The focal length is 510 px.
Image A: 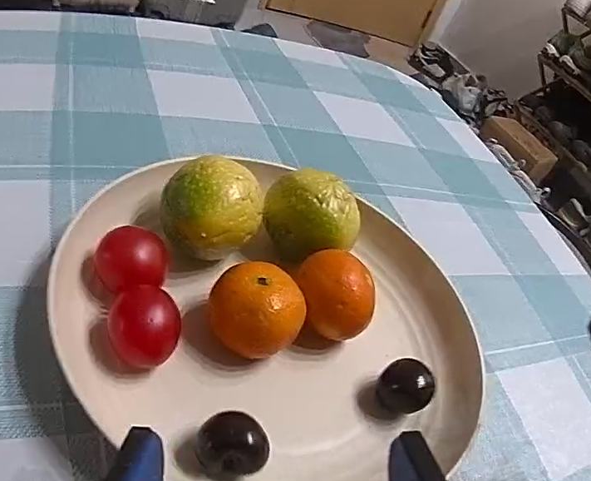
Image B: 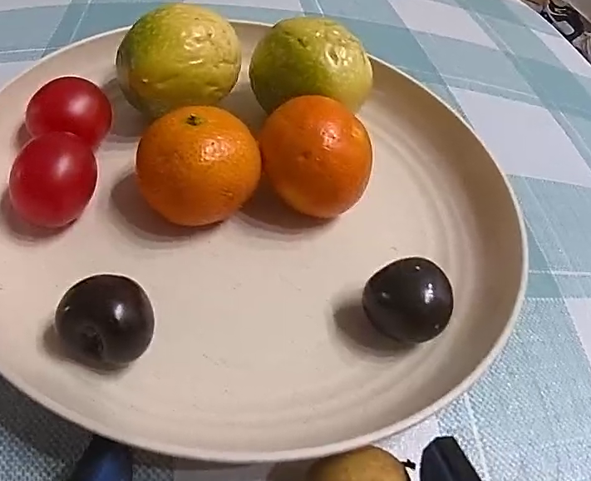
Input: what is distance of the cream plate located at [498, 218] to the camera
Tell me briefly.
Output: Estimated at 0.175 meters.
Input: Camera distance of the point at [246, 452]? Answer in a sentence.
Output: I'd say 0.100 meters.
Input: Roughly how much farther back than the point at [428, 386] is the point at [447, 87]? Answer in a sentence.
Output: The gap is 0.152 meters.
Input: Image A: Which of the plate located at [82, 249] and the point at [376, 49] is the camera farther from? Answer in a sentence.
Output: The point at [376, 49] lies farther out.
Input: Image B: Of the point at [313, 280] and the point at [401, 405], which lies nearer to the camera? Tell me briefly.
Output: Looks like the point at [401, 405].
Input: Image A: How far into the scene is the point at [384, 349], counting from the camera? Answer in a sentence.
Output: It's roughly 0.245 meters from the lens.
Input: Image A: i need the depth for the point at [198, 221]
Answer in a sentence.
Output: The camera is 0.214 meters from the point at [198, 221].
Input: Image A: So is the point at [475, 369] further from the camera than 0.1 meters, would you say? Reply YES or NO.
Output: YES.
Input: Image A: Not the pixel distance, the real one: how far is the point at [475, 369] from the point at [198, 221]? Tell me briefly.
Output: About 0.144 meters, straight-line.
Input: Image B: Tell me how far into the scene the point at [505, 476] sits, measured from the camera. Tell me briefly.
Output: Depth: 0.133 meters.
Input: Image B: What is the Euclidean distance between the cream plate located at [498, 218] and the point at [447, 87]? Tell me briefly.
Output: 0.133 meters
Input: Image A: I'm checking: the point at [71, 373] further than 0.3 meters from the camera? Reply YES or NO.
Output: NO.
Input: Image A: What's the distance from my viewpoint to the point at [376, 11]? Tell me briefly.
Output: 2.309 meters from the camera.
